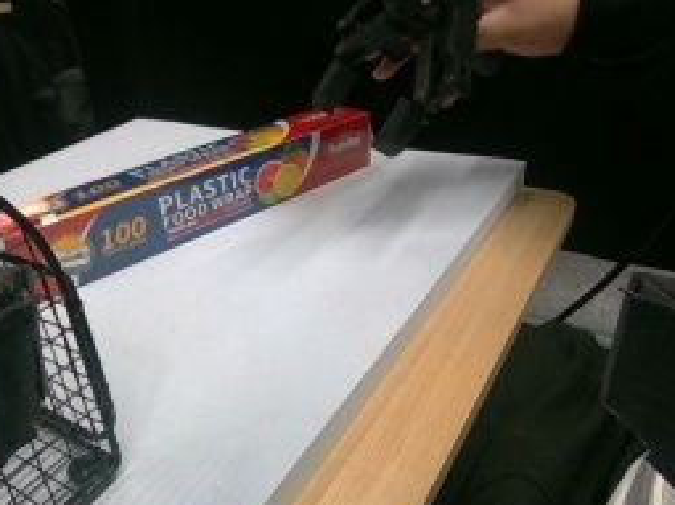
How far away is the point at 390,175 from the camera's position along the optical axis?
0.542m

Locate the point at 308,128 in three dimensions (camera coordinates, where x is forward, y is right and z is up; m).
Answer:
(0.505, -0.027, 0.108)

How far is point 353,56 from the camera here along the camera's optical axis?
44.5cm

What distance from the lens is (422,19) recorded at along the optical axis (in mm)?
400

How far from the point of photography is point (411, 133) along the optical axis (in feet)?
1.359

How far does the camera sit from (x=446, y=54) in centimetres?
39.1

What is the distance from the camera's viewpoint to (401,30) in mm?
427

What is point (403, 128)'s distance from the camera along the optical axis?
1.350 feet

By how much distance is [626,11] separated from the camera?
1.425 ft

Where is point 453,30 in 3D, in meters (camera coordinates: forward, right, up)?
(0.390, 0.074, 0.145)

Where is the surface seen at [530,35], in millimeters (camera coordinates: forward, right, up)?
(439, 138, 157)

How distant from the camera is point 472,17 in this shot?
39.7cm
